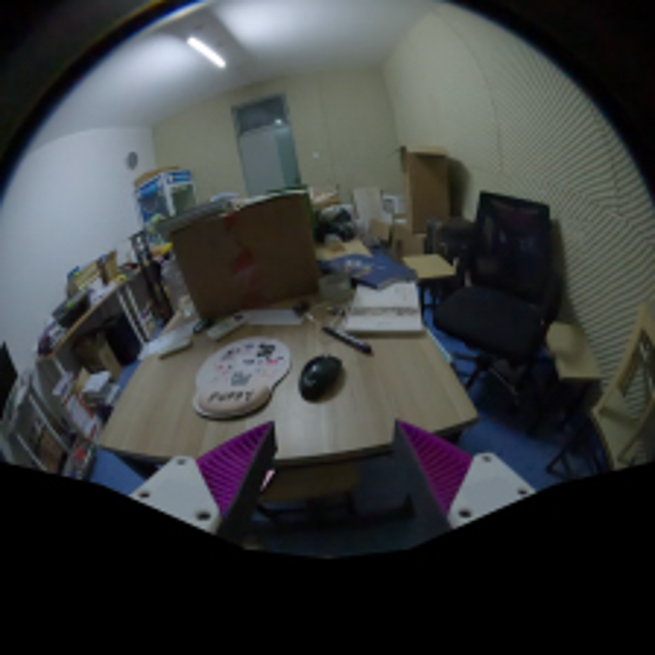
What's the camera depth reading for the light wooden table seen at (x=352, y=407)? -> approximately 0.409 metres
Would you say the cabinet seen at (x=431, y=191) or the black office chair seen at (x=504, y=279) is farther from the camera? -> the cabinet
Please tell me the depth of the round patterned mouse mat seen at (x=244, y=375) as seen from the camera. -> approximately 0.518 metres
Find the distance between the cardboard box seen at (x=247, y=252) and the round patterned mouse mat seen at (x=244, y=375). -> approximately 0.371 metres
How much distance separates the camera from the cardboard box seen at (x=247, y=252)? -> approximately 0.698 metres
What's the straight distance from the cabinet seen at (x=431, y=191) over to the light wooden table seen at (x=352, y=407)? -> approximately 2.168 metres
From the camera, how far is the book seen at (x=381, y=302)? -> approximately 0.655 metres
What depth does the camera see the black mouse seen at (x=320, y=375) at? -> approximately 0.444 metres
